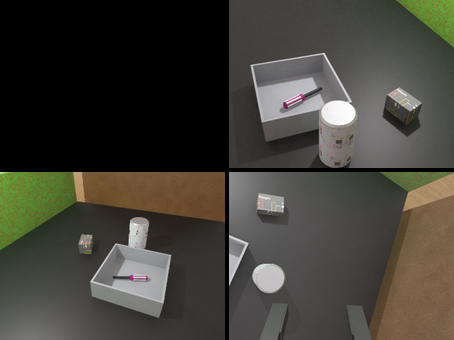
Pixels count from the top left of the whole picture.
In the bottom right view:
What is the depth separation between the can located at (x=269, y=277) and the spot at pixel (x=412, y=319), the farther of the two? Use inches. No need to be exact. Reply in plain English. The front-to-back separation from the can located at (x=269, y=277) back to the spot at pixel (x=412, y=319) is 11 in.
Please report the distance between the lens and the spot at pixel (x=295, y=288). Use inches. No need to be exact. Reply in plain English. The spot at pixel (x=295, y=288) sits 22 in from the camera.
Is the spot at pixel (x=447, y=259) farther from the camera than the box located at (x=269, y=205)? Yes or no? yes
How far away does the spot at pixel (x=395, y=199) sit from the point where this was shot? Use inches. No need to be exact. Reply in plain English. The depth of the spot at pixel (x=395, y=199) is 30 in.
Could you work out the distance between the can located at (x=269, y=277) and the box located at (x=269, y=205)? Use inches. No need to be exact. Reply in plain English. The 3D distance between the can located at (x=269, y=277) and the box located at (x=269, y=205) comes to 8 in.
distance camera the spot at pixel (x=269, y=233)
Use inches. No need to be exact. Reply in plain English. The distance between the camera and the spot at pixel (x=269, y=233) comes out to 21 in.
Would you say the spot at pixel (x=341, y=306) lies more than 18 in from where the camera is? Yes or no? yes
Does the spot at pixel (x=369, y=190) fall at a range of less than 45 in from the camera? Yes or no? yes
